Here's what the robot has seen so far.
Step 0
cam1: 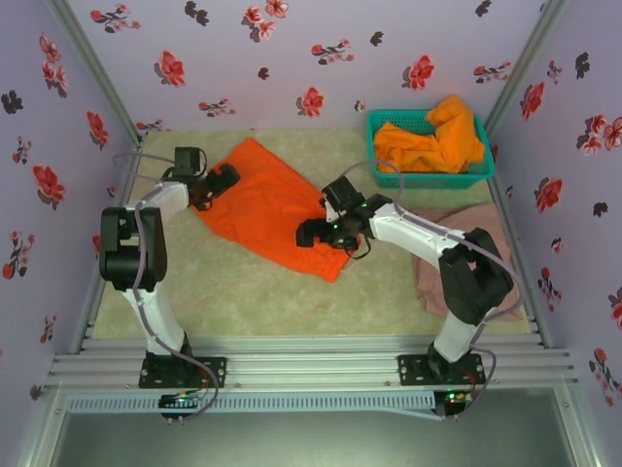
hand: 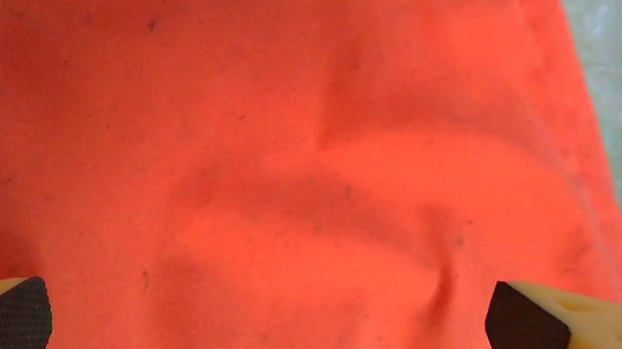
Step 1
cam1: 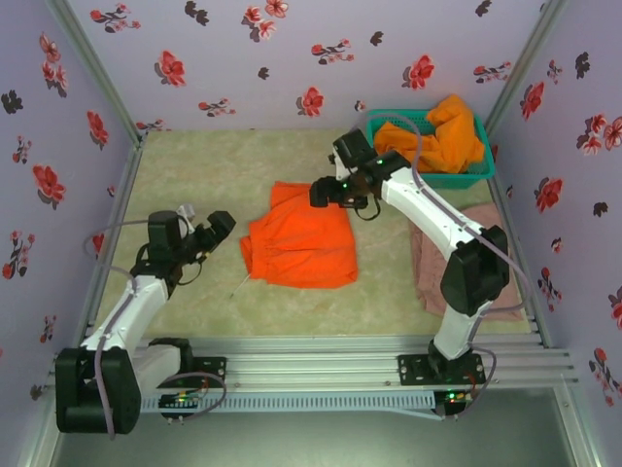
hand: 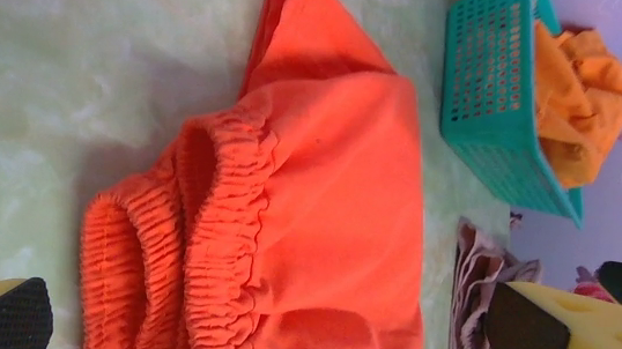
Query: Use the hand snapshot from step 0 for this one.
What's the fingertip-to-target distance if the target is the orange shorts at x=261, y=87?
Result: roughly 8.2 centimetres
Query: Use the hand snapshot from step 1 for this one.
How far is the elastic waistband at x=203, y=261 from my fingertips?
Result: 10.2 centimetres in a straight line.
